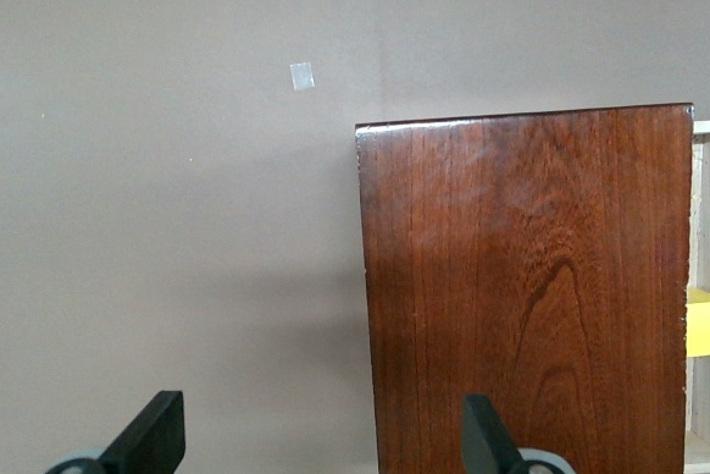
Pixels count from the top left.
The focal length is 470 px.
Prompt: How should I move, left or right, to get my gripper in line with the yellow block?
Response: Right

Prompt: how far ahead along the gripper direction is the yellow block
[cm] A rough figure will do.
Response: 25 centimetres

